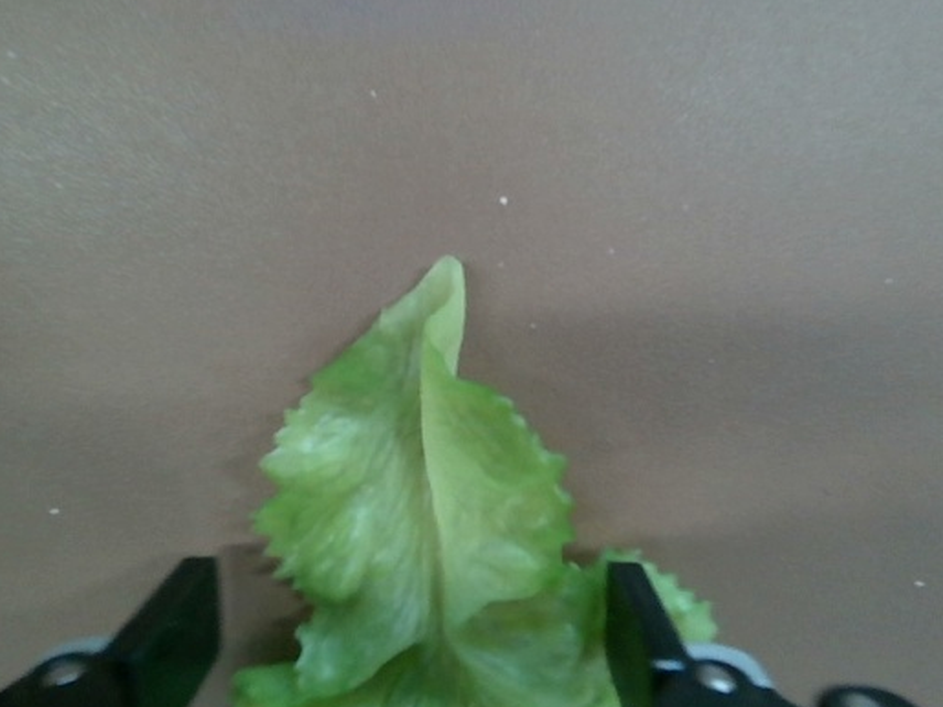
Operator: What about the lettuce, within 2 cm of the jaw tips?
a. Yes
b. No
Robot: b
